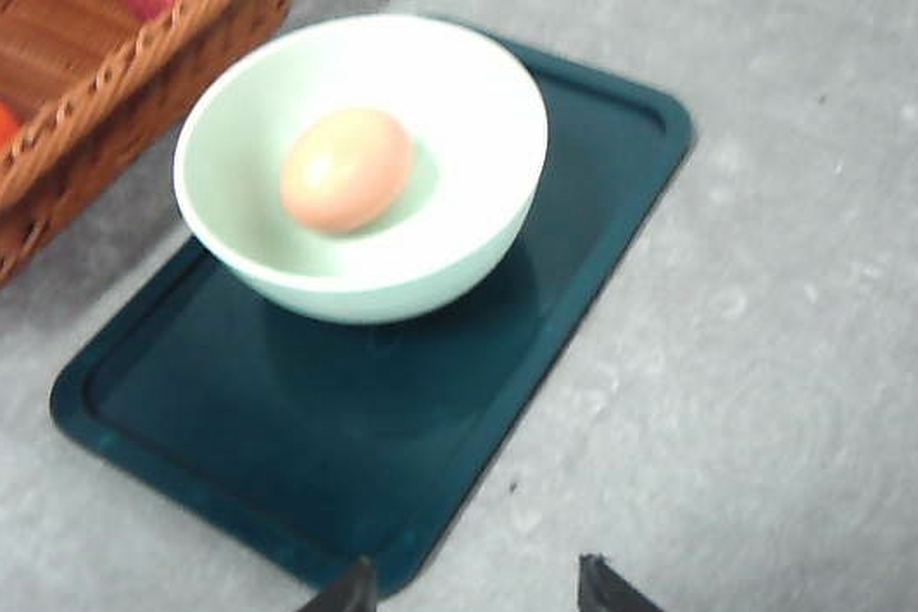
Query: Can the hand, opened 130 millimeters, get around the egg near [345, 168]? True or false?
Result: True
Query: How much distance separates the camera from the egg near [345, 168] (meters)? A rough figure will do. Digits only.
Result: 0.30
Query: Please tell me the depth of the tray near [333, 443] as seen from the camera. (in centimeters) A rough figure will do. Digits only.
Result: 29
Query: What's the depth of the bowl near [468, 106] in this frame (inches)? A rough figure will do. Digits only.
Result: 12
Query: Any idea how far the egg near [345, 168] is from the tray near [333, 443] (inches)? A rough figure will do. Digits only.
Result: 4
